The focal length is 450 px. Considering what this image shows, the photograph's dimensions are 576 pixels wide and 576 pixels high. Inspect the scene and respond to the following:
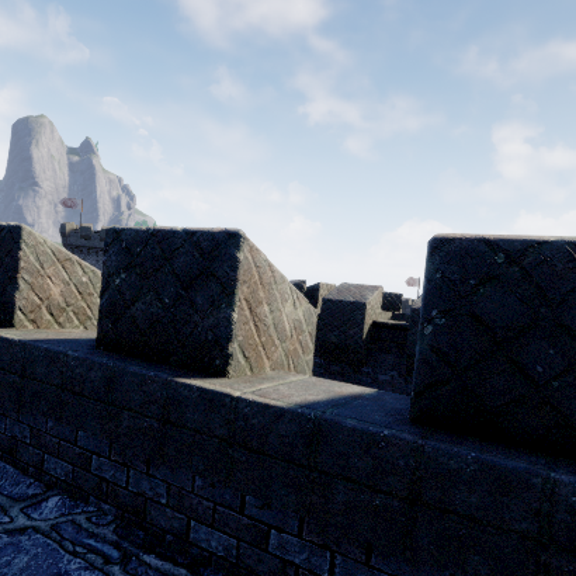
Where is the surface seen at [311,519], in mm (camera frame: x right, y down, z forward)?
(120, 1184, 2251)

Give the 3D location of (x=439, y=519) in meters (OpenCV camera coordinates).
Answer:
(0.67, 1.02, 1.94)

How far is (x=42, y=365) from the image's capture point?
3478 millimetres

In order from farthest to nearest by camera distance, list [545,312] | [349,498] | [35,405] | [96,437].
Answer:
[35,405], [96,437], [349,498], [545,312]

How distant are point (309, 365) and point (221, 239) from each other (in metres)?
1.49

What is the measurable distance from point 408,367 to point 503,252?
9.93m

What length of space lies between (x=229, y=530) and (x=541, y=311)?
2.02 metres

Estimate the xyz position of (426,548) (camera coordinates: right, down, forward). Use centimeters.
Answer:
(62, 117, 195)

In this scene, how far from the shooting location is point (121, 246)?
11.5ft

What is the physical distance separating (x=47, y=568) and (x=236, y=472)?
1.15 m

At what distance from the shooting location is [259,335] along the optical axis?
320 centimetres

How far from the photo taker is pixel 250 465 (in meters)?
2.46

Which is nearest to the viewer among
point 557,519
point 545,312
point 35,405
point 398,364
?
point 557,519

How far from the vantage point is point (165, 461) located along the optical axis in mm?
2782

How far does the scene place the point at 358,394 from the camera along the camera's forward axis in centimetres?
287

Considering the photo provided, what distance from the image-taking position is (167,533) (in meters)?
2.75

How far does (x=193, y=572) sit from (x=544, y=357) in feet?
7.21

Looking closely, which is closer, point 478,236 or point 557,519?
point 557,519

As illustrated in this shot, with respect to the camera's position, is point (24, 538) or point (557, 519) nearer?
point (557, 519)

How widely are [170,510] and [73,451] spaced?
99 centimetres

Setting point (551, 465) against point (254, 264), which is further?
point (254, 264)

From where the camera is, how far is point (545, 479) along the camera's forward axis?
174cm

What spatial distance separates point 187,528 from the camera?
267 centimetres
